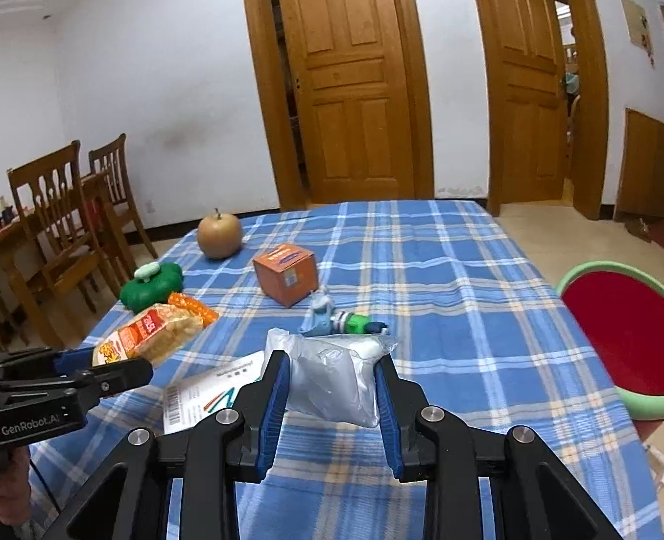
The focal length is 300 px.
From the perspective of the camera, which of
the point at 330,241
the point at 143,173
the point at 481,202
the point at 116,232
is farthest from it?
the point at 143,173

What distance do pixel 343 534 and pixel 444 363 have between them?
141 millimetres

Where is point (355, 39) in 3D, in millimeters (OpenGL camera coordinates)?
(147, 1472, -1522)

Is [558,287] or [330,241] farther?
[330,241]

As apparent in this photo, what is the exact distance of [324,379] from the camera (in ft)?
0.39

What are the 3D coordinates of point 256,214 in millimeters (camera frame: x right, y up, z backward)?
(-508, 378, -1989)

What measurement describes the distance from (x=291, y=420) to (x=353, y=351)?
0.10 m

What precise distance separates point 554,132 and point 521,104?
39.1cm

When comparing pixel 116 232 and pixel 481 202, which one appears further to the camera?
pixel 481 202

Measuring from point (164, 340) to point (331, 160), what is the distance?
2.06 m

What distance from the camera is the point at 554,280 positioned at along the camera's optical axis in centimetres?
111.1

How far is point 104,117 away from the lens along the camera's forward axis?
165.5 centimetres

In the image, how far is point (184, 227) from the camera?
210.9 centimetres

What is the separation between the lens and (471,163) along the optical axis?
5.234ft

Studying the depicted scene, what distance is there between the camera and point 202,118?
1652mm

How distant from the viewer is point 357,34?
4.906 ft

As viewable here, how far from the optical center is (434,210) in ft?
1.54
